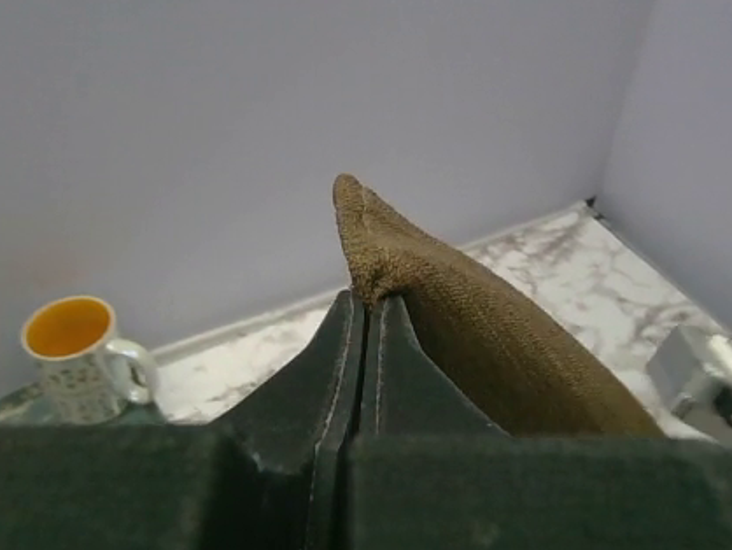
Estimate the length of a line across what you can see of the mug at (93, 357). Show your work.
Actual size ~ 9.6 cm
Edges: (40, 381), (130, 341)
Size in the image = sqrt((130 - 40)**2 + (381 - 341)**2) = 98 px
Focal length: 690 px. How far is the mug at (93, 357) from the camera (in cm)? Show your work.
Distance = focal length * actual size / size in the image = 690 * 9.6 / 98 = 67.6 cm
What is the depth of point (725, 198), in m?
0.90
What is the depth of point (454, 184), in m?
0.93
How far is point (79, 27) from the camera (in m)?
0.58
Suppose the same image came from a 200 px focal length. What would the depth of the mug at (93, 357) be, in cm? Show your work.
Distance = focal length * actual size / size in the image = 200 * 9.6 / 98 = 19.6 cm
